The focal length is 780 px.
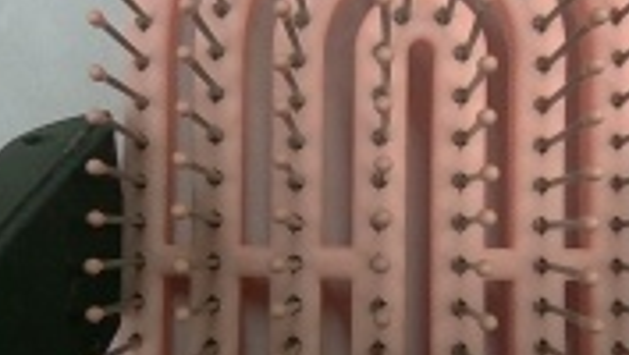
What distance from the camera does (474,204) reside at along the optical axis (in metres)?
0.081

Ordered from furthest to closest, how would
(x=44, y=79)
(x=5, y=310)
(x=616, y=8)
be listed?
(x=44, y=79) → (x=616, y=8) → (x=5, y=310)

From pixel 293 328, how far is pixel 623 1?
0.051 m

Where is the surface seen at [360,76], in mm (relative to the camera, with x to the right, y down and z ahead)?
(5, -11, 83)

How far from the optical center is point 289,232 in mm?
83

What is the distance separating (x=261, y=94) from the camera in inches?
3.40

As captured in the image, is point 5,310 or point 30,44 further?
point 30,44

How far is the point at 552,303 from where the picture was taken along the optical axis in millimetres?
81

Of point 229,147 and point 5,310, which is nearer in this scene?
point 5,310

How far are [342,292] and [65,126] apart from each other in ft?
0.115

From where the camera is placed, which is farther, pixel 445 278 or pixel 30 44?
pixel 30 44

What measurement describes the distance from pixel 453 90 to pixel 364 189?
0.047ft

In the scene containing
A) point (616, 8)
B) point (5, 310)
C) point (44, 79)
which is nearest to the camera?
point (5, 310)

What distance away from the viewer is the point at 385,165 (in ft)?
0.268

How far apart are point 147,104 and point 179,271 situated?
0.019 m

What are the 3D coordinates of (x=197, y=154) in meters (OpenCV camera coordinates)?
(-0.013, -0.003, 0.087)

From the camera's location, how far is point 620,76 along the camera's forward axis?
0.273ft

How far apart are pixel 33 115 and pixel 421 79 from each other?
0.181 ft

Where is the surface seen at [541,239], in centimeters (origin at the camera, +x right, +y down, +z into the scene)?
(2.5, 0.7, 8.2)

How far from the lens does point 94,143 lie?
0.266 feet

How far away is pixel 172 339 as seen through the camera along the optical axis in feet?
0.276

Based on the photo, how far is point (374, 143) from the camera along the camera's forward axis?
82mm
